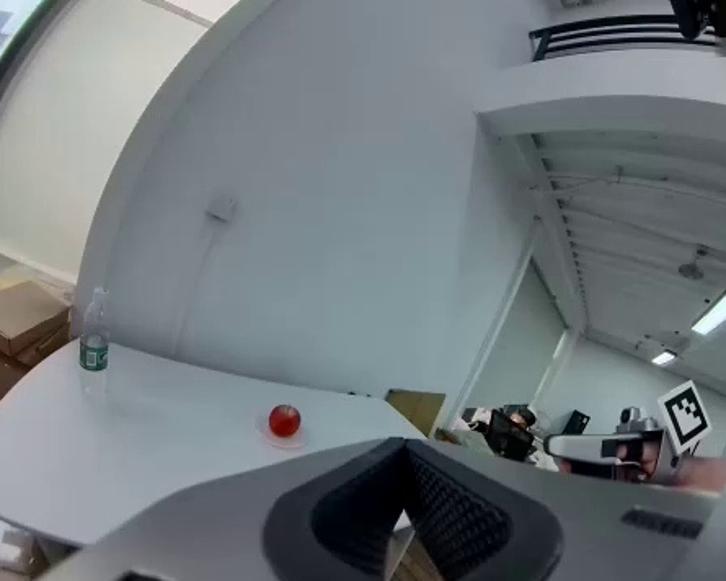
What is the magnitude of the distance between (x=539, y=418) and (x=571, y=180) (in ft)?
18.885

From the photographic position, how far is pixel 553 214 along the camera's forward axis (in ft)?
6.219

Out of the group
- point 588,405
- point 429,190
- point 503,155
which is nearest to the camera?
point 429,190

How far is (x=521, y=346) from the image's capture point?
303.5 centimetres

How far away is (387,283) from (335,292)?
26.5 cm

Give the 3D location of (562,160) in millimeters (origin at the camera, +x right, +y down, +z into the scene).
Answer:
(1430, -1037, 1404)

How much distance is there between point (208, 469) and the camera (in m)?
0.365

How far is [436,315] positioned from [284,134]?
115.5cm

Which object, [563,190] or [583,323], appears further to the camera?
[583,323]

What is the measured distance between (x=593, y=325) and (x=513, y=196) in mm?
5288

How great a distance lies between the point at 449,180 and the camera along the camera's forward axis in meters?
1.206

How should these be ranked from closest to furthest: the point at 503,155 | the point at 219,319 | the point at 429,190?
1. the point at 219,319
2. the point at 429,190
3. the point at 503,155

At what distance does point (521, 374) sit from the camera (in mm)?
3380

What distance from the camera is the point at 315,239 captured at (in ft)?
2.979

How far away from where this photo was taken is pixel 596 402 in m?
3.847

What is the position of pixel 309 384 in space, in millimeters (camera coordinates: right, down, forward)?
(-239, 397, 1009)

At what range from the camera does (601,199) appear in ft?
4.711

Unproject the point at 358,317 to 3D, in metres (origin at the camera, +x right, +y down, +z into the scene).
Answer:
(-0.023, 0.118, 1.085)

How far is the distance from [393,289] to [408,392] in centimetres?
67.3

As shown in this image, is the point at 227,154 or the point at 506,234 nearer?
the point at 227,154

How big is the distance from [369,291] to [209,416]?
76.5cm

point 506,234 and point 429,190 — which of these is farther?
point 506,234

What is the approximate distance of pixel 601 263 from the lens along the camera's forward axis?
2.211 meters
